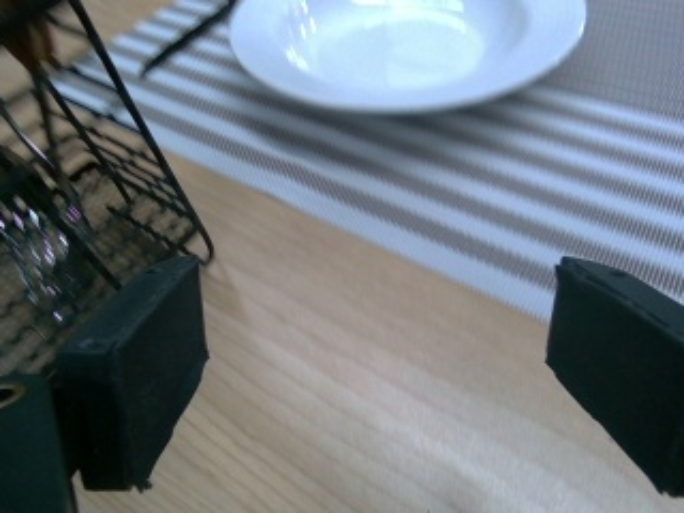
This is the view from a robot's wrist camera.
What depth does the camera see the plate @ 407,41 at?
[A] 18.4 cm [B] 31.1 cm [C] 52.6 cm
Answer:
[B]
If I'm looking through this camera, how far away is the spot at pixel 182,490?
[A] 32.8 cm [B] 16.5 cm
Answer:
[B]
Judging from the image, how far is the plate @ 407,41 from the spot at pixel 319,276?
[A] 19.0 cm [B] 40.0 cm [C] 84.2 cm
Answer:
[A]
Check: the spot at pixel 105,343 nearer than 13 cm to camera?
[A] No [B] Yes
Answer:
[B]
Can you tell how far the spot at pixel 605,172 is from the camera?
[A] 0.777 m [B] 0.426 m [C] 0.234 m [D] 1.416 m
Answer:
[C]
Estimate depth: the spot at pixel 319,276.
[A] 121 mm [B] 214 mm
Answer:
[B]
